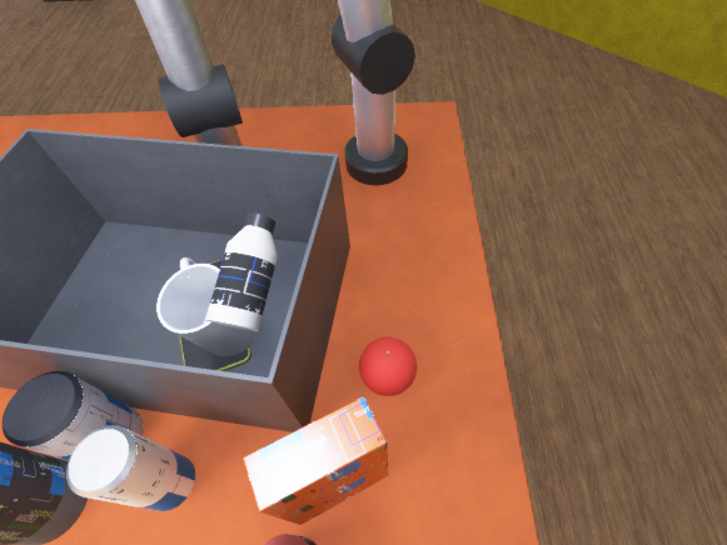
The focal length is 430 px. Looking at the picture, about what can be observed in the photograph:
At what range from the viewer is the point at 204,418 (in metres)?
0.487

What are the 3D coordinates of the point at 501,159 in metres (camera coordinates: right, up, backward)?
(0.544, 0.447, -1.669)

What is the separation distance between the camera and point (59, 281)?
0.590 meters

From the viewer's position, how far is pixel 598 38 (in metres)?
2.032

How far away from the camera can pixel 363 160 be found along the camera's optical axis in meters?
0.659

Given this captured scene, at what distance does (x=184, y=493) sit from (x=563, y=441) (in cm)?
98.1

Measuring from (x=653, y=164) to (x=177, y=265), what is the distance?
175.5 cm

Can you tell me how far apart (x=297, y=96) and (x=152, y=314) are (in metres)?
1.632

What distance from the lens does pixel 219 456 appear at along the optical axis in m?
0.468

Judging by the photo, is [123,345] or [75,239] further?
[75,239]

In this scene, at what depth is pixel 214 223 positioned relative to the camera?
0.614 meters

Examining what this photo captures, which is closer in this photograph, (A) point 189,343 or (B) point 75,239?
(A) point 189,343

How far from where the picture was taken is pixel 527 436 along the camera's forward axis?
3.625 feet

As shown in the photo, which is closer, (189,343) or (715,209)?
(189,343)

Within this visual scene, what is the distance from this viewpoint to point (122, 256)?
62.1 cm

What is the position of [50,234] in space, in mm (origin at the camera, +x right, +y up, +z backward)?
(-405, 50, -568)

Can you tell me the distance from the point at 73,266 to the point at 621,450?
1245mm
